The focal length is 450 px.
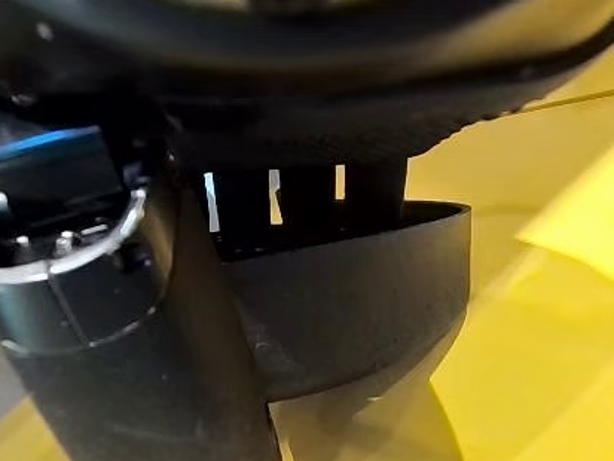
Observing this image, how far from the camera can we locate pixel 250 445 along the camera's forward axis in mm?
71

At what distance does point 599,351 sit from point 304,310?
6.6 cm

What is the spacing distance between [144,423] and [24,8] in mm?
53

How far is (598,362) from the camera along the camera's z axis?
97 millimetres

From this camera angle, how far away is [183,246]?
0.060m

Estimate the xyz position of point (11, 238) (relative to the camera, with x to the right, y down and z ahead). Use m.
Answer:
(-0.040, 0.001, 0.057)

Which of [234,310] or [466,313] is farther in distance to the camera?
[466,313]

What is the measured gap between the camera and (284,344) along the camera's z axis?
0.252 ft

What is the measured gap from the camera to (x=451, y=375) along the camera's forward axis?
0.112 m

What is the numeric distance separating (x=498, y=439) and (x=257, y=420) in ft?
0.176

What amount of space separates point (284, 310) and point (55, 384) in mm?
37

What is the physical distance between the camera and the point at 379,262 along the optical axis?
0.276 feet

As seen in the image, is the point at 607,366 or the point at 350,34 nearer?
the point at 350,34

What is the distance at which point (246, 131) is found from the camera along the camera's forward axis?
2.46 inches

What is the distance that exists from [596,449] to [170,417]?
0.077 meters

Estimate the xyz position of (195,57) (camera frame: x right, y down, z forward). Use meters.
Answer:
(-0.012, -0.019, 0.050)

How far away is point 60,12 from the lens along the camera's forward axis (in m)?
0.046

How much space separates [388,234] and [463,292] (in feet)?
0.107

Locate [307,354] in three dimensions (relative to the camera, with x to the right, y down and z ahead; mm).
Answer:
(0, 22, 79)

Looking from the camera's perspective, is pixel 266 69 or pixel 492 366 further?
pixel 492 366

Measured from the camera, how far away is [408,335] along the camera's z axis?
0.092 metres
